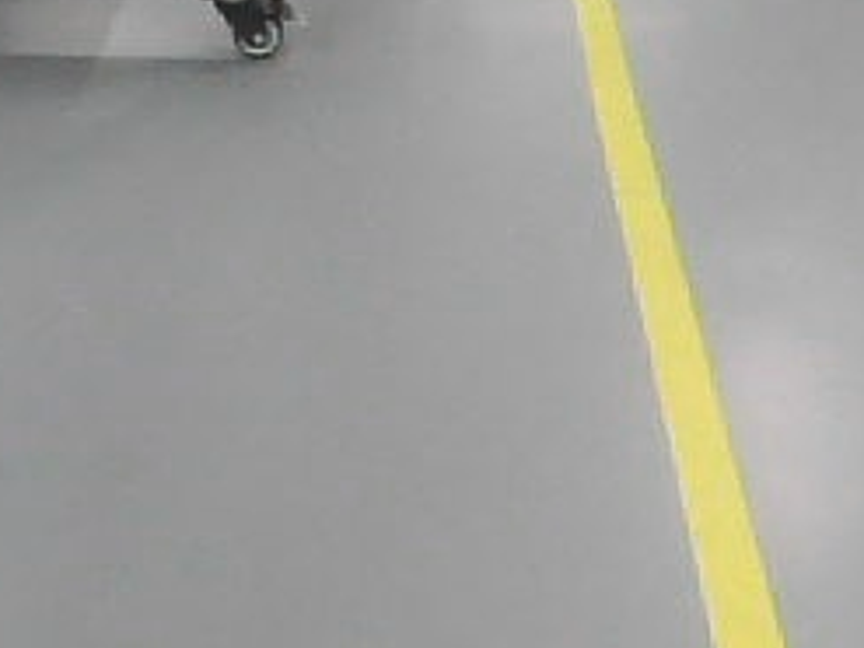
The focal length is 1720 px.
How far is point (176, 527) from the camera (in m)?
1.493
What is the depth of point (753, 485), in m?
1.527
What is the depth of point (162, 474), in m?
1.553
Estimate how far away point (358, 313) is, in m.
1.795
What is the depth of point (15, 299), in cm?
184.8
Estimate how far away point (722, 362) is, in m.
1.683
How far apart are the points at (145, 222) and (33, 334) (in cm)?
25.5
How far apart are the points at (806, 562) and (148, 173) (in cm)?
93.4
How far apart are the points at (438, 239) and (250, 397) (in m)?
0.371
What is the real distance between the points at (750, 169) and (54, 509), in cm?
98.0
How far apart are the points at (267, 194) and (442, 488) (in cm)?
57.7
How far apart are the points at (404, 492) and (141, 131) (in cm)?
79.3
